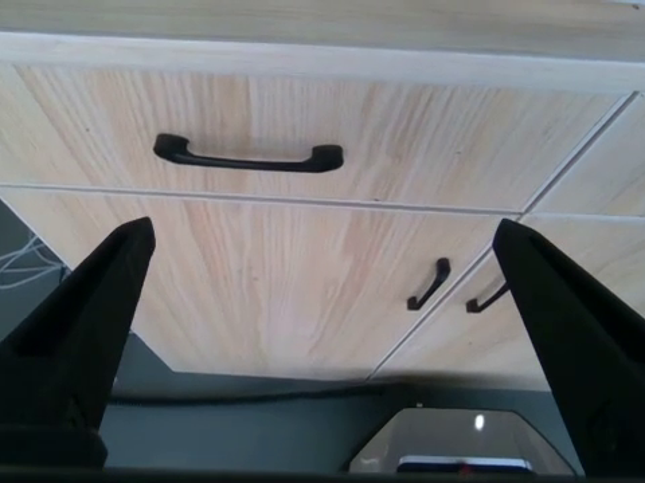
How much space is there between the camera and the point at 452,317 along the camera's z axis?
0.589 meters

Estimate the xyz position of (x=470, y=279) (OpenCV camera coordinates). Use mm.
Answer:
(156, 40, 483)

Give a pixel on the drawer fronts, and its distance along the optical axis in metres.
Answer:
(269,269), 0.468 metres

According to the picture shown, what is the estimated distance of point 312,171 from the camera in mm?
300

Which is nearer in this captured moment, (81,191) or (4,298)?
(81,191)

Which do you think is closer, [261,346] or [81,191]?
[81,191]

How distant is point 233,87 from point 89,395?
0.673 ft

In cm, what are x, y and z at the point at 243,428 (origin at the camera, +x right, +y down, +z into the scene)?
(-16.3, 39.0, 92.1)

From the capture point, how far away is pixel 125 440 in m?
0.884

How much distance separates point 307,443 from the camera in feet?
3.029

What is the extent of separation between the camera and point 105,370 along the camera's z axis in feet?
0.313

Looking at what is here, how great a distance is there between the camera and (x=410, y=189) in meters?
0.344

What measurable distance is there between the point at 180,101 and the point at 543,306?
0.228 metres

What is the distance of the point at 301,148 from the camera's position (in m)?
0.299

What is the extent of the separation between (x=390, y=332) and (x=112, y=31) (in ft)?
1.718

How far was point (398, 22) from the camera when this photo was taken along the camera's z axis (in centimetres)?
24.7

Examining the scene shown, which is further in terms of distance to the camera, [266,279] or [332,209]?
[266,279]

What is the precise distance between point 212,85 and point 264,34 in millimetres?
41
